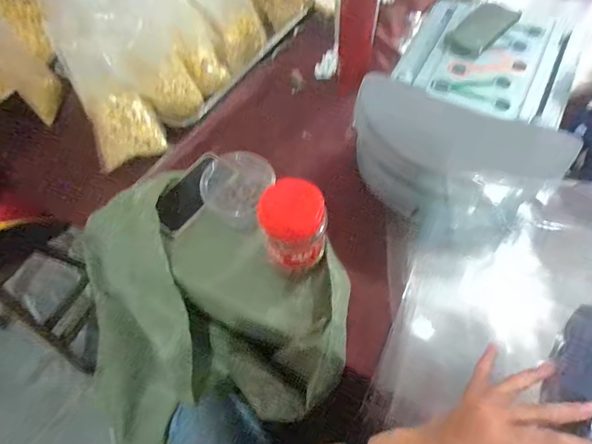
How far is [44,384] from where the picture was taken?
1.060m

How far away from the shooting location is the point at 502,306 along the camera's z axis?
532 mm

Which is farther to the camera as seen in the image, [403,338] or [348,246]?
[348,246]

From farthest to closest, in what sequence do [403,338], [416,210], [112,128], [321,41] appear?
[321,41] > [112,128] > [416,210] > [403,338]

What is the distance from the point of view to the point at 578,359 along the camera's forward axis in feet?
1.171

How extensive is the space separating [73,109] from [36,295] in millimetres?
798

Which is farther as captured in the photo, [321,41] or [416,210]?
[321,41]

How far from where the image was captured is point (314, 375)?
0.519 meters

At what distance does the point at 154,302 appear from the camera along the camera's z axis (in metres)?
0.600

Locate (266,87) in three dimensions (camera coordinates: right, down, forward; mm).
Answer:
(-58, -271, 766)

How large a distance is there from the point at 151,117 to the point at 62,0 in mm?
240

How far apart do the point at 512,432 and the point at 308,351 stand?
0.277 m

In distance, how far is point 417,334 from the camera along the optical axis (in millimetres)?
507

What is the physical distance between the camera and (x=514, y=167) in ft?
1.775

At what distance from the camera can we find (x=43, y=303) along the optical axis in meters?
1.312

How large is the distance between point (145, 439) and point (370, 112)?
854 millimetres

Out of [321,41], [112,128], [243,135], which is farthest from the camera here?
[321,41]

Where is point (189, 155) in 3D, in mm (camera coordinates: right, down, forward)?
(-193, -122, 695)

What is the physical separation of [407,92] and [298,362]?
0.416 m

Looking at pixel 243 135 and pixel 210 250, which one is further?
pixel 243 135

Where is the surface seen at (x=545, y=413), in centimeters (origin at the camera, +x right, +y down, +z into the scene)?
(20.7, 15.9, 31.5)

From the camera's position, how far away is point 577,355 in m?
0.360

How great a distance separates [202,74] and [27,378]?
0.977m
